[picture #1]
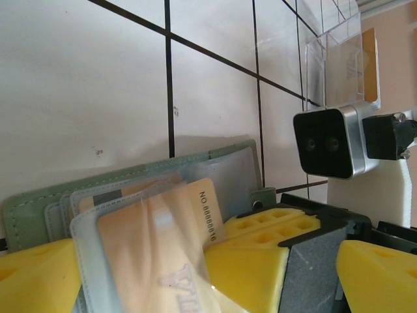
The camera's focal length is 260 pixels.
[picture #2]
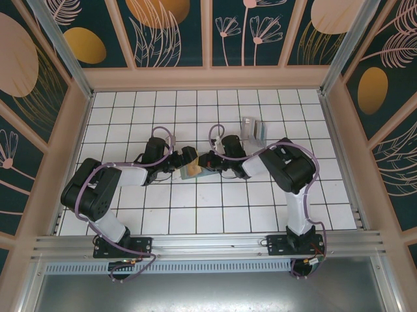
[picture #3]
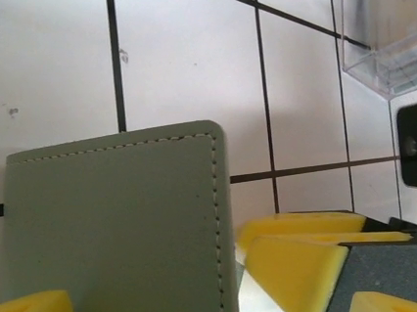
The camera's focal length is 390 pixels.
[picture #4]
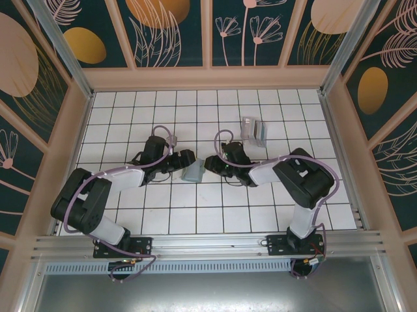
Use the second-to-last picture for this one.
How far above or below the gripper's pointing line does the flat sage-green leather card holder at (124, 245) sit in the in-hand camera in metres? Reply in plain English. I'd say 0.019 metres up.
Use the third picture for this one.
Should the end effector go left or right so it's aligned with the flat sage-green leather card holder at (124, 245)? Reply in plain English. I'd say left.
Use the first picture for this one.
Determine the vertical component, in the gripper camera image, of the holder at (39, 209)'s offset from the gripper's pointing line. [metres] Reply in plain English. Shift 0.014 metres up to line up.
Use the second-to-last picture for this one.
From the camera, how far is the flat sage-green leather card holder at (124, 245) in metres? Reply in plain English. Estimated at 0.086 metres.
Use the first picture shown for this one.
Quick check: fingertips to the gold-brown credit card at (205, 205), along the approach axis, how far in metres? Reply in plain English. Roughly 0.037 metres.
